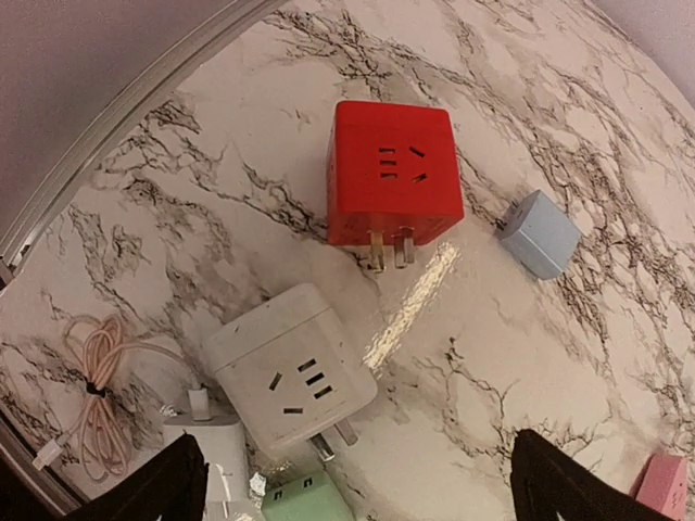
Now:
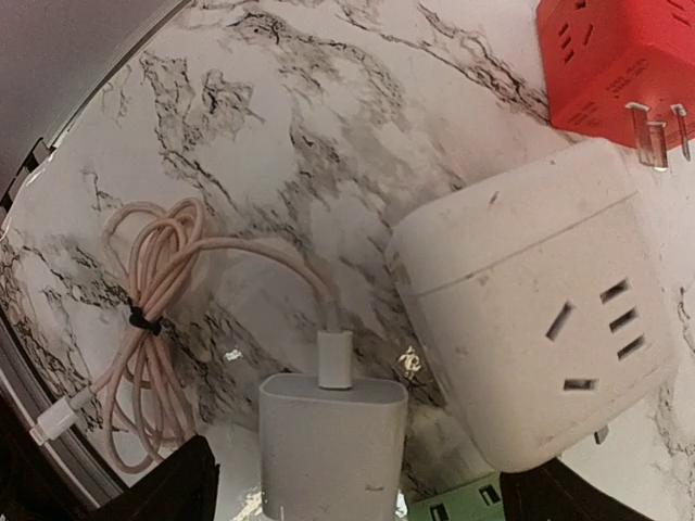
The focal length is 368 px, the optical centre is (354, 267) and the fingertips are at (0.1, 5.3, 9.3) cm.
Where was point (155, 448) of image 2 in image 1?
[109, 468]
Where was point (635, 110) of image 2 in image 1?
[372, 234]
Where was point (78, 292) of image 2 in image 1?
[48, 374]
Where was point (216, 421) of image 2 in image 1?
[143, 448]
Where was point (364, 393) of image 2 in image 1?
[216, 421]
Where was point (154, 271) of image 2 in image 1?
[98, 360]
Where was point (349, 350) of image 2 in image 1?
[206, 399]
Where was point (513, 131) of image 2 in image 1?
[302, 253]
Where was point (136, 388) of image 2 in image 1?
[94, 431]
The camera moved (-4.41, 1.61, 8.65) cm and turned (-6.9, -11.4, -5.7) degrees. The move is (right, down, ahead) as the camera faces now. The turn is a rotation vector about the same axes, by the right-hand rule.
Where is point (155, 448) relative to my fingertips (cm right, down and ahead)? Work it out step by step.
Same point in image 1: (109, 468)
Lens distortion: too large to triangulate
Estimated depth ≈ 11.7 cm
Right of the camera ≈ -7.7 cm
Down from the camera ≈ 7.1 cm
Offset = (right, down, depth) - fingertips = (-7.7, 7.1, 11.7) - (0.1, 5.3, 9.3) = (-7.8, 1.8, 2.4) cm
Is that point where the fingertips would close? no
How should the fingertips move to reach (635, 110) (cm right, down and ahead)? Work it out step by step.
Same point in image 1: (372, 234)
Lens distortion: too large to triangulate
Estimated depth ≈ 8.8 cm
Right of the camera ≈ 9.2 cm
Down from the camera ≈ -5.2 cm
Offset = (right, down, depth) - fingertips = (9.2, -5.2, 8.8) - (0.1, 5.3, 9.3) = (9.1, -10.5, -0.5) cm
Is that point where the fingertips would close? no
